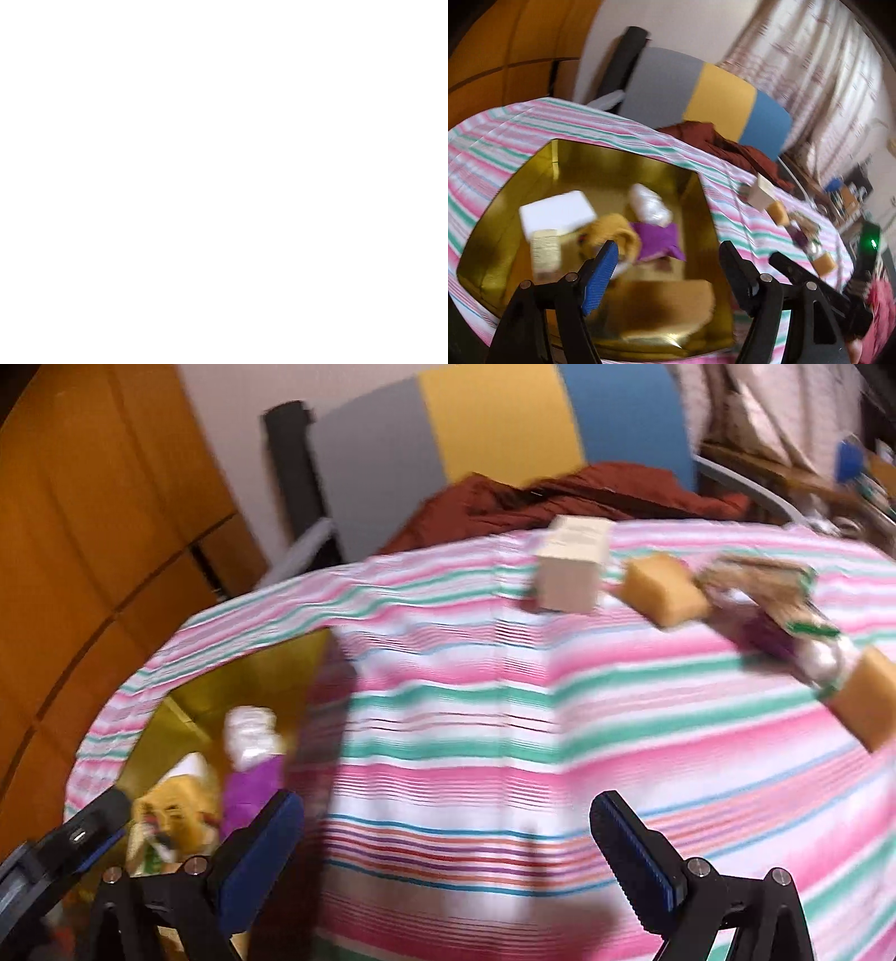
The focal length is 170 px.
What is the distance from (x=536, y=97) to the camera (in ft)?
2.024

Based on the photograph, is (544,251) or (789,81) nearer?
(544,251)

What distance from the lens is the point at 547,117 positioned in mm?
365

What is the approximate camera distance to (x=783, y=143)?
988 mm

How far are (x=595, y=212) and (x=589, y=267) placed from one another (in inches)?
5.97

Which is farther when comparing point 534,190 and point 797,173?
point 797,173

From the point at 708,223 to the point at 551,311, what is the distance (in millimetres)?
213

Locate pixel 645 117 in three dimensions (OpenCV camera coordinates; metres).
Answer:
(-0.132, -0.448, 0.908)

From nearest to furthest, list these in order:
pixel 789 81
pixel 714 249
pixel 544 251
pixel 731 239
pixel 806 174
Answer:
pixel 544 251 < pixel 714 249 < pixel 731 239 < pixel 789 81 < pixel 806 174

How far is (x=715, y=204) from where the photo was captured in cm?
31.9

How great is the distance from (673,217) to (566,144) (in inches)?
8.49

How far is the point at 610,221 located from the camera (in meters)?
0.145

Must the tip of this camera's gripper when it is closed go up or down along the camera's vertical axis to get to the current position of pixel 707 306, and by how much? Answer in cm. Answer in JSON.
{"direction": "down", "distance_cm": 5.7}

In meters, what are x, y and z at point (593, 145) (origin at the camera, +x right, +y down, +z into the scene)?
(-0.122, -0.081, 0.253)

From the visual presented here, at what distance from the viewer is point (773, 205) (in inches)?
14.74

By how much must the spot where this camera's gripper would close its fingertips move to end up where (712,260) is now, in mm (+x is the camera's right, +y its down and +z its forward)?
(51, 39, 53)

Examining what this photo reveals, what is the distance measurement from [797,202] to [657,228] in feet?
2.132

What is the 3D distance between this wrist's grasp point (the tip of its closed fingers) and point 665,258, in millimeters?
90

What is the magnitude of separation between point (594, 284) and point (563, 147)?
0.833ft

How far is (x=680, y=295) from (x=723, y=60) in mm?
1316

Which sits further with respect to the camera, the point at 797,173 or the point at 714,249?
the point at 797,173

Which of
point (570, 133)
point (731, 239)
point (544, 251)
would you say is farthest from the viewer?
point (570, 133)

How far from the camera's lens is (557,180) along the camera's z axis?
0.770 feet

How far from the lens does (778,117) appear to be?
0.905m

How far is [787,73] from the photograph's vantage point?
797mm

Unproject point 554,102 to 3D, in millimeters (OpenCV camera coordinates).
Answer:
(-394, -321, 437)

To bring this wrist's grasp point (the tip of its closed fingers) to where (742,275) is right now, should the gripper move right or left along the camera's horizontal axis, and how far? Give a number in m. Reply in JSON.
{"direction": "right", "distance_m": 0.039}
